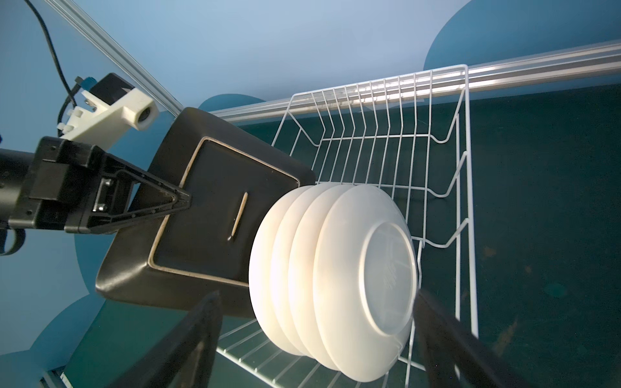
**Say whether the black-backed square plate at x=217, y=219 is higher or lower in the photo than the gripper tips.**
higher

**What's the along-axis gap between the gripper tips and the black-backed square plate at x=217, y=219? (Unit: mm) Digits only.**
139

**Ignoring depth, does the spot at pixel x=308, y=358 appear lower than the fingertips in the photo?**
yes

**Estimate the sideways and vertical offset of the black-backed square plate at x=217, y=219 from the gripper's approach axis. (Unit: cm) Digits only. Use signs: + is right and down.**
-10.8, 5.8

